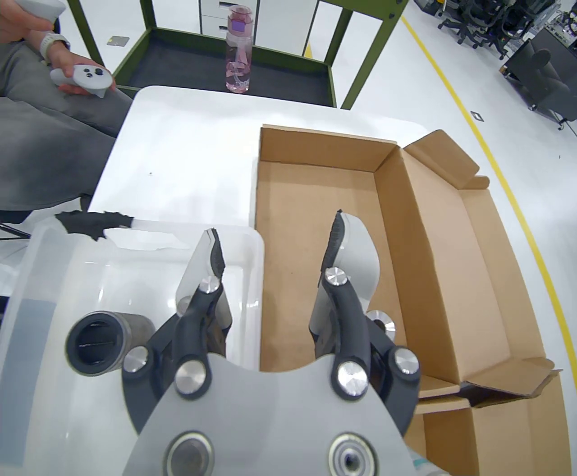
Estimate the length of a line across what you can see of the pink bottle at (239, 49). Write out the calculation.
Actual size ≈ 7.2 cm
Opposite edges: (226, 48), (251, 50)
Apparent size = √((251 - 226)² + (50 - 48)²) = 25 px
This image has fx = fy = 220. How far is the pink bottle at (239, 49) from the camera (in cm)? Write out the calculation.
Depth = focal length · actual size / apparent size = 220 · 7.2 / 25 = 63.4 cm
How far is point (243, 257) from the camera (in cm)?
26.6
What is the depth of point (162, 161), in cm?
33.1
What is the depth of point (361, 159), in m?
0.350
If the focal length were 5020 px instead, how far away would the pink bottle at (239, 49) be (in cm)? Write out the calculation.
Depth = focal length · actual size / apparent size = 5020 · 7.2 / 25 = 1445.8 cm
